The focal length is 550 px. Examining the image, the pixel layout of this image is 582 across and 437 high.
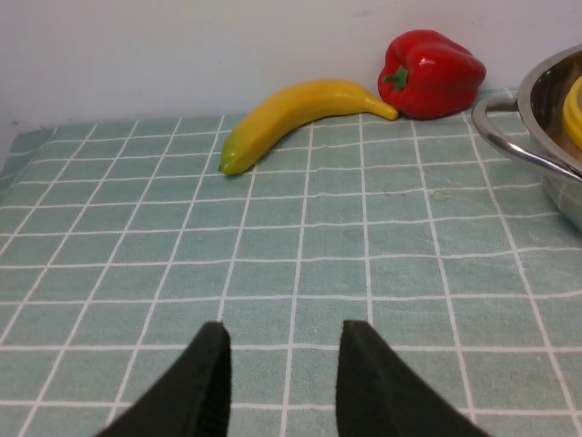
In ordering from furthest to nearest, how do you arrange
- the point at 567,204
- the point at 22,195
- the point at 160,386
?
the point at 22,195, the point at 567,204, the point at 160,386

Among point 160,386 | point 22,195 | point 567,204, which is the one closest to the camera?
point 160,386

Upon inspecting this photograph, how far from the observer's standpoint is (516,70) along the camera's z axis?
52.9 centimetres

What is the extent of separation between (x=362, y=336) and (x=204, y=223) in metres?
0.32

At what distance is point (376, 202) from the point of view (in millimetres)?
410

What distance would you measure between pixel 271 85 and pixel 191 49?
0.08 meters

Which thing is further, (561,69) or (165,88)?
(165,88)

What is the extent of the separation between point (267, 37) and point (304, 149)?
0.12 m

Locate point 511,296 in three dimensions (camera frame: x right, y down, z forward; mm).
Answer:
(128, 46, 325)

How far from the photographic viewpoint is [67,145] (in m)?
0.54

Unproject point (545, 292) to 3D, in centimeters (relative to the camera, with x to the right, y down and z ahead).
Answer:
(14.8, 4.3, 32.4)

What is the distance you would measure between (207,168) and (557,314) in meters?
0.29

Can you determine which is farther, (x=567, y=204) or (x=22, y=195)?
(x=22, y=195)

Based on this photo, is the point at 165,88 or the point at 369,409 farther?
the point at 165,88

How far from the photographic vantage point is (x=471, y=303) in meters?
0.32

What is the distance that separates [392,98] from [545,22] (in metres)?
0.15

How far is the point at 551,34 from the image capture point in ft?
1.67

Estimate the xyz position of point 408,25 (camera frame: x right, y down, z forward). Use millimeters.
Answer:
(107, -175, 505)

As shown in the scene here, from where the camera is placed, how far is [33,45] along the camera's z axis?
525mm

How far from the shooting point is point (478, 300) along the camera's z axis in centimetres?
32.3

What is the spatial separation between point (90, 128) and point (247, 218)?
24.6 centimetres

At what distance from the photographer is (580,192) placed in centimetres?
32.2

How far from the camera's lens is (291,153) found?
0.48 m
